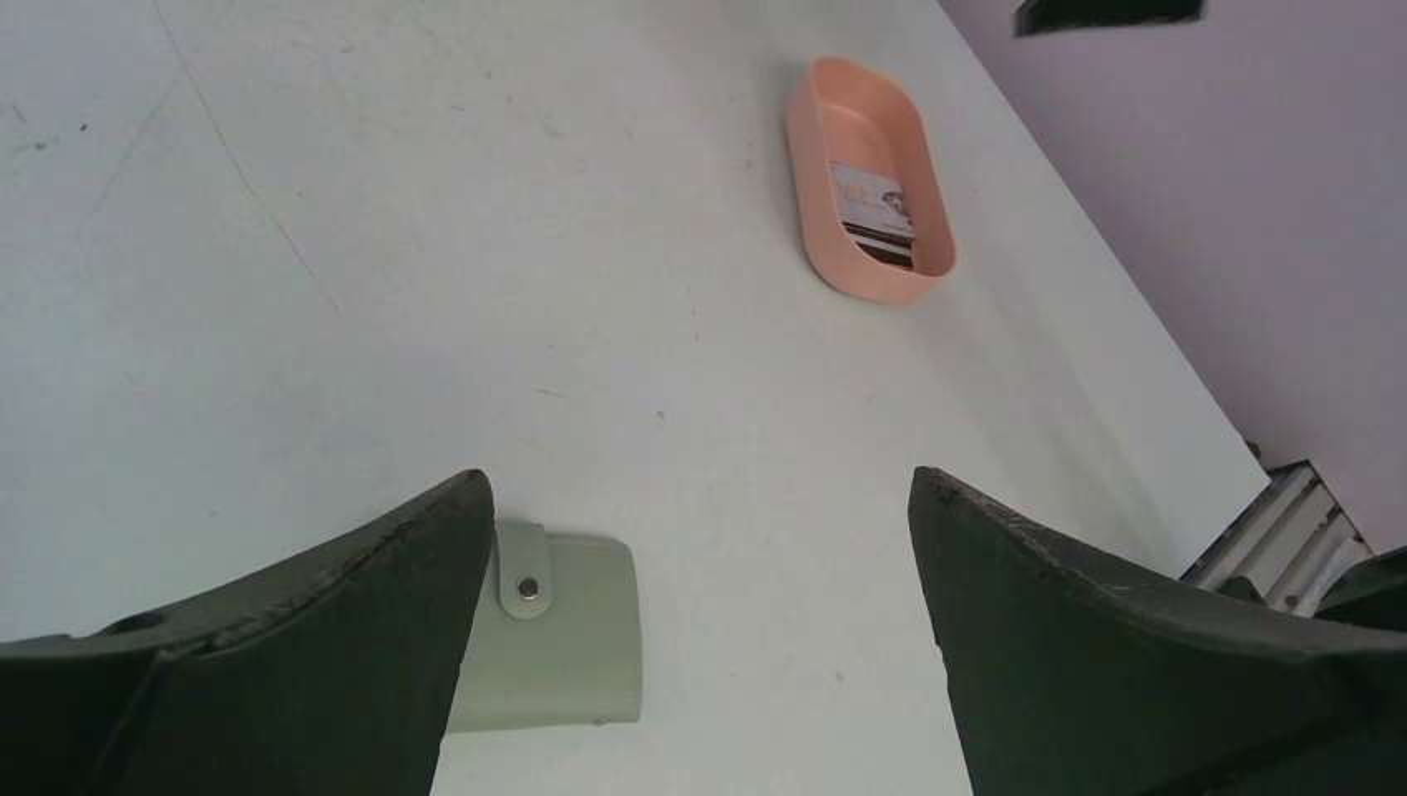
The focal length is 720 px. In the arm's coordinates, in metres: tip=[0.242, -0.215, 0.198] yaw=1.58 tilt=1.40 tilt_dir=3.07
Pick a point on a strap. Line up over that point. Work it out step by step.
Strap: at (525, 556)
Where the gripper would land: (516, 636)
Error right in the image ≈ -0.001 m
Error up in the image ≈ 0.033 m
Image right, in the arm's axes = (cos(yaw), sin(yaw)) = (cos(1.58), sin(1.58)) = (-0.009, 1.000)
Image up, in the arm's axes = (-sin(yaw), cos(yaw)) = (-1.000, -0.009)
Move = error right * image right + error up * image up = -0.001 * (-0.009, 1.000) + 0.033 * (-1.000, -0.009) = (-0.033, -0.001) m
Target = tip + move = (0.242, -0.215) + (-0.033, -0.001) = (0.209, -0.216) m
Length of the move = sqrt((-0.033)^2 + (-0.001)^2) = 0.033 m
Lined up before moving (within 0.02 m)? 0.033 >= 0.02, so no
